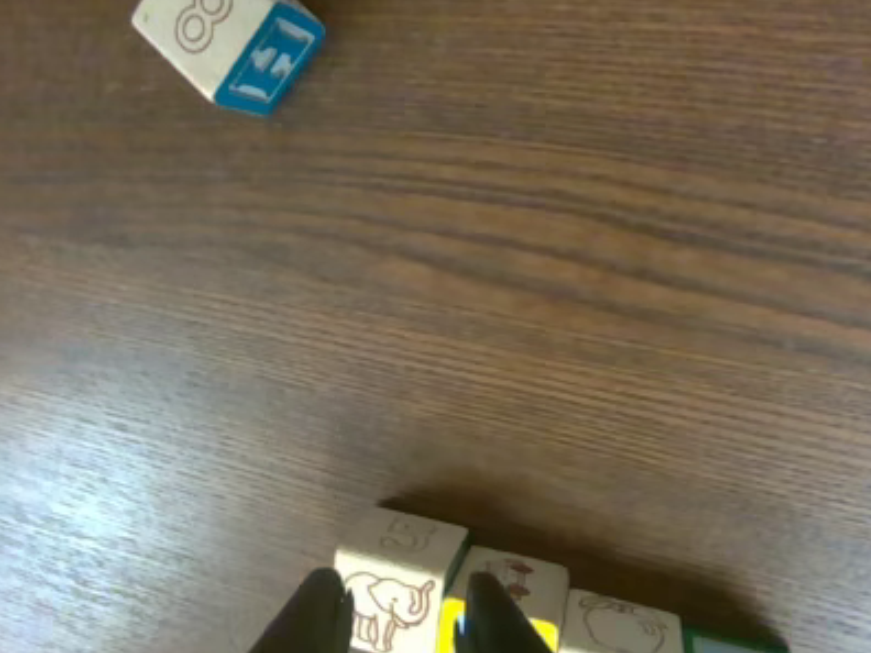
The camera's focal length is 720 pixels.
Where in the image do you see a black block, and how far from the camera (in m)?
Black block not found.

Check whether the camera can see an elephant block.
Yes.

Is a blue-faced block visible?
Yes.

